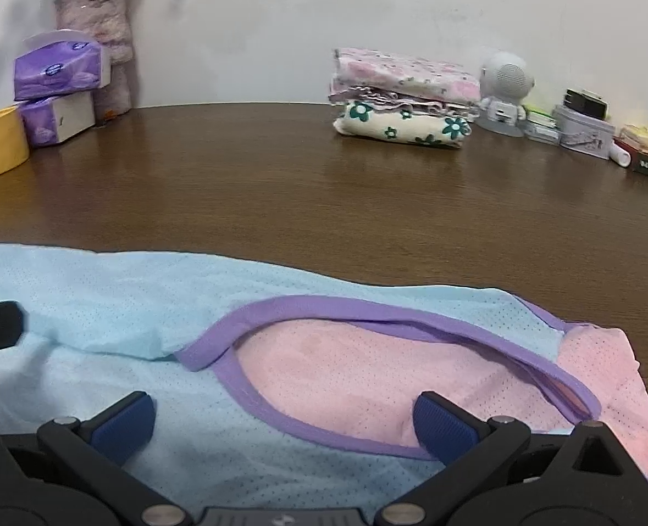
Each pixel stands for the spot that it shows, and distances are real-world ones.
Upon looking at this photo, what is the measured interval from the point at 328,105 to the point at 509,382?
56.8 centimetres

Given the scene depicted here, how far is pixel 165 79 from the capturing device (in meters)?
0.664

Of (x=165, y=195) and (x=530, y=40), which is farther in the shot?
(x=530, y=40)

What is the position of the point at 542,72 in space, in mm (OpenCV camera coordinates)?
(394, -342, 593)

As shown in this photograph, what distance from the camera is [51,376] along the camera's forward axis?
14.7cm

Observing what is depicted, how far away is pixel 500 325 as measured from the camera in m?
0.190

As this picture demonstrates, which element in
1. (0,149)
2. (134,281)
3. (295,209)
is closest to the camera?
(134,281)

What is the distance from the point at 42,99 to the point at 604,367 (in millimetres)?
679

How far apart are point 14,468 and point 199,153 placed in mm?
407

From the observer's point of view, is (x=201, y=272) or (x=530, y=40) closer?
(x=201, y=272)

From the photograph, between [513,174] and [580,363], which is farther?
[513,174]

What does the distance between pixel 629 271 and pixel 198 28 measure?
0.715m

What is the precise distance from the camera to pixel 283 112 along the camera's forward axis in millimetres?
581

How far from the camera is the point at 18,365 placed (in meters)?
0.149

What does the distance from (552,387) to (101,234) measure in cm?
29.9

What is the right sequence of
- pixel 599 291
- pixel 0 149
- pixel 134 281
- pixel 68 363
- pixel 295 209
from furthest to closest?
pixel 0 149 > pixel 295 209 > pixel 599 291 > pixel 134 281 > pixel 68 363

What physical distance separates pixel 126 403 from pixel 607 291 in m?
0.296

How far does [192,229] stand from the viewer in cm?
27.6

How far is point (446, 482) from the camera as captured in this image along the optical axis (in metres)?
0.063

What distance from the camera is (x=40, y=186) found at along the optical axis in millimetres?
357

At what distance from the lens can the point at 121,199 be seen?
32.0cm

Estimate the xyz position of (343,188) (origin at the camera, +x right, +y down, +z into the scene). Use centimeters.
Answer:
(1.7, -6.4, 34.5)

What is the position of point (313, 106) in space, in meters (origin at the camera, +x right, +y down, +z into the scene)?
(-0.014, -0.253, 0.626)
